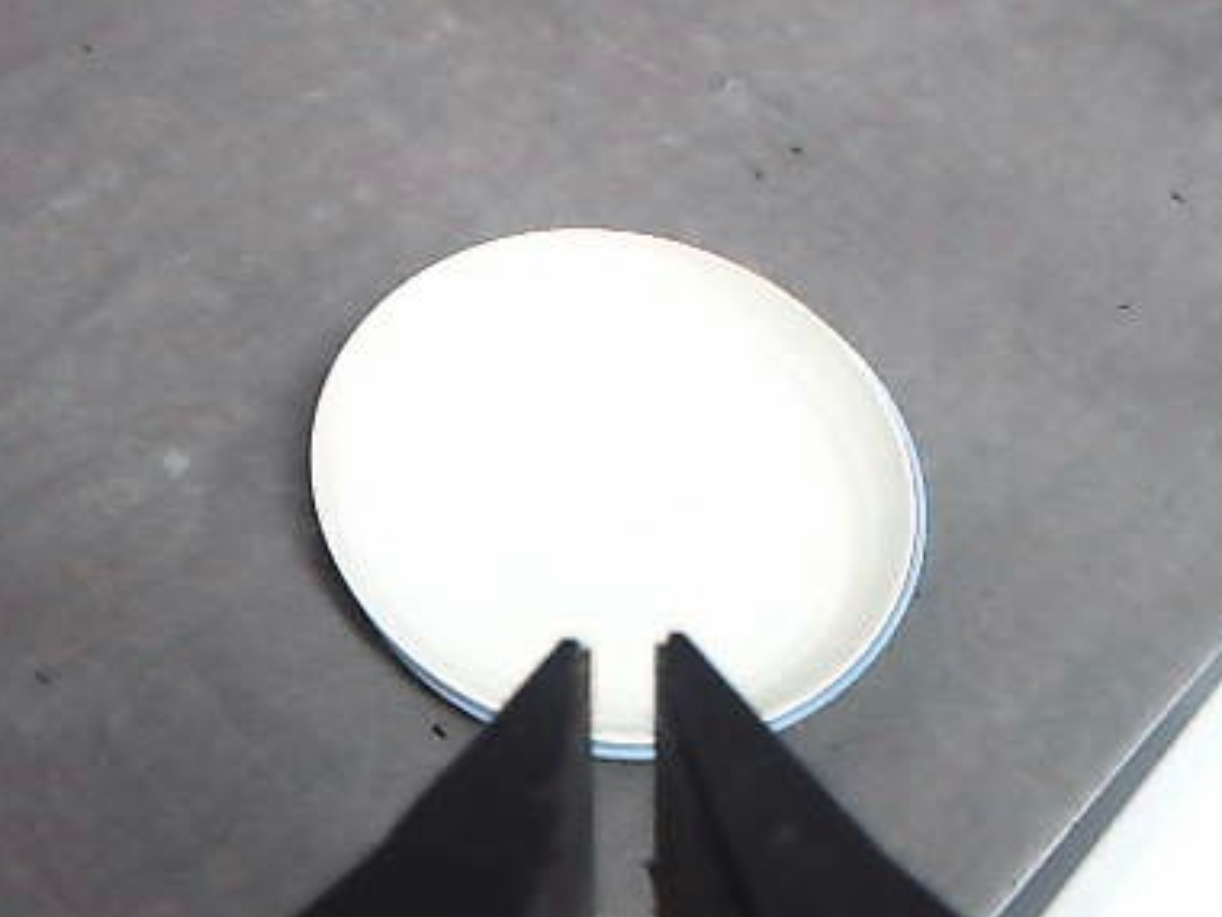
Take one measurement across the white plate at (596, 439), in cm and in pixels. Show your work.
Physical size ~ 21.4 cm
Opposite edges: (324, 396), (911, 587)
Apparent size = sqrt((911 - 324)**2 + (587 - 396)**2) = 617 px
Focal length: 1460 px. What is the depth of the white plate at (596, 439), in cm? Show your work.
Distance from the camera = focal length * physical size / apparent size = 1460 * 21.4 / 617 = 50.6 cm
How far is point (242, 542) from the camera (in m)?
0.491
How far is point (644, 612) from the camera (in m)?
0.481
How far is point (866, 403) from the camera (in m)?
0.530
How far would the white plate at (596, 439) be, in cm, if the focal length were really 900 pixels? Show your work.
Distance from the camera = focal length * physical size / apparent size = 900 * 21.4 / 617 = 31.2 cm
